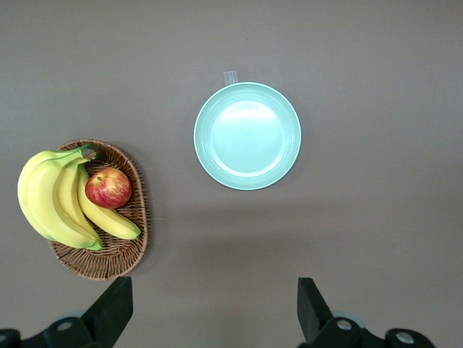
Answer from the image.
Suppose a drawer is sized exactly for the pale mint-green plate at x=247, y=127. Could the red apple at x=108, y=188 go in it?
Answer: yes
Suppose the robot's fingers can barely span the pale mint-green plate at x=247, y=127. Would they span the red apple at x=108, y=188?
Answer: yes
